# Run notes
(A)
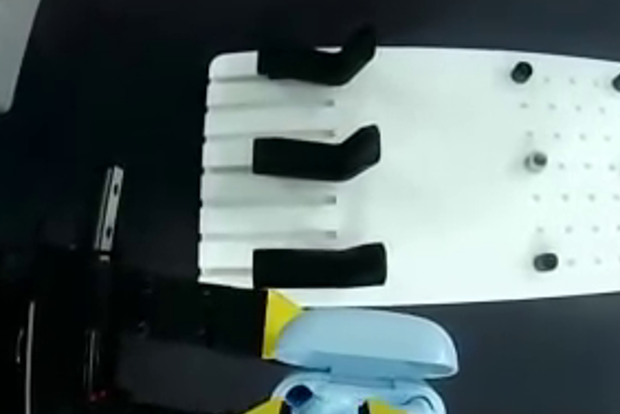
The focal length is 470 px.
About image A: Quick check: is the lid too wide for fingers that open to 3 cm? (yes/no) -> No
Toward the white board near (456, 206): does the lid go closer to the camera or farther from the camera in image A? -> Farther
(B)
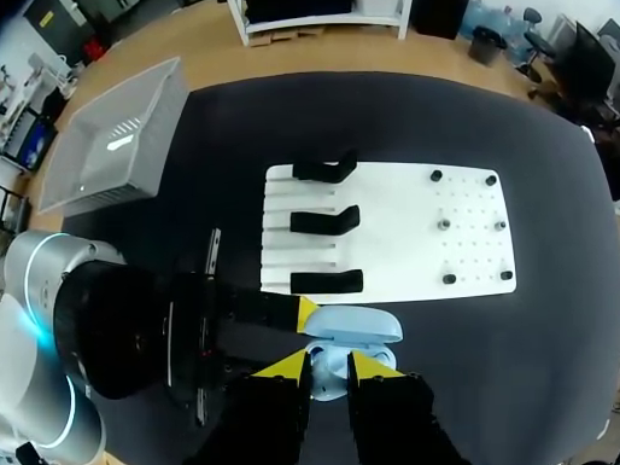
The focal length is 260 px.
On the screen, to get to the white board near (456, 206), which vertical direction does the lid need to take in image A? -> Up
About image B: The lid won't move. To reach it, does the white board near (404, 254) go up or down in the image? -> Down
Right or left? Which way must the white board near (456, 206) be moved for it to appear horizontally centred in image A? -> Left
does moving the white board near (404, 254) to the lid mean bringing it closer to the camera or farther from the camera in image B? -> Closer
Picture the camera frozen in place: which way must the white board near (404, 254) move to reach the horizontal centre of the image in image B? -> Left
